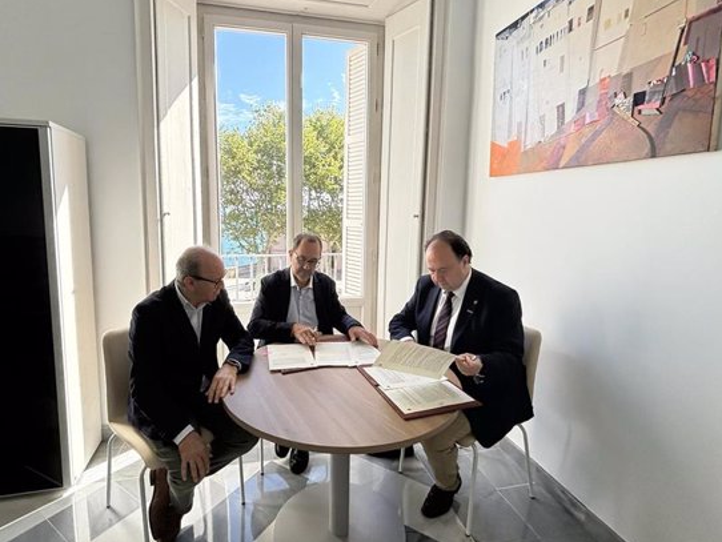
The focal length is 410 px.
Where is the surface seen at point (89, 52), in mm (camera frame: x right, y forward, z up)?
(-1360, 1934, 1096)

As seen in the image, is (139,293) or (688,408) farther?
(139,293)

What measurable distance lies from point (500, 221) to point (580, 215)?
0.57m

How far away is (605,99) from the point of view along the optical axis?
1616mm

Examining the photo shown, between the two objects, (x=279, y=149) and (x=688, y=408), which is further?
(x=279, y=149)

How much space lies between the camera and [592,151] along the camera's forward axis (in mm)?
1697

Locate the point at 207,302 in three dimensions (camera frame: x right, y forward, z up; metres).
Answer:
(-0.60, 1.59, -0.12)

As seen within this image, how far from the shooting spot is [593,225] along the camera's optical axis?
1.74m

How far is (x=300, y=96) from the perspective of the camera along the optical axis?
2839 millimetres

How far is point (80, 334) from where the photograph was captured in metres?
1.93

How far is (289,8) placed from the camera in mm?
2678

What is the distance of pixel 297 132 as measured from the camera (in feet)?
9.43

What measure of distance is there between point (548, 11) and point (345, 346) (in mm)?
1756

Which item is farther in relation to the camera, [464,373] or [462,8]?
[462,8]

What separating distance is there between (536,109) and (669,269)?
93cm

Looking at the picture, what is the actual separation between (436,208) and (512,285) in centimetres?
69

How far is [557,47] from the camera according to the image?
183 cm

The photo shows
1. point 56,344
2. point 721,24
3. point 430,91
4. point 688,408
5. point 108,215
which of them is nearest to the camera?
point 721,24

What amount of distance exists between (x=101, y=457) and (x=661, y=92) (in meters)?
2.90

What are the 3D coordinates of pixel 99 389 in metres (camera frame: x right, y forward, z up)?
(-1.43, 2.19, -0.64)

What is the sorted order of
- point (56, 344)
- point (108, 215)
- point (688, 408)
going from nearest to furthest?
1. point (688, 408)
2. point (56, 344)
3. point (108, 215)

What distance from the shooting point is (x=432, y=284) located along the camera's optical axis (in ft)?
6.68

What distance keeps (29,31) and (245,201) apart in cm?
147
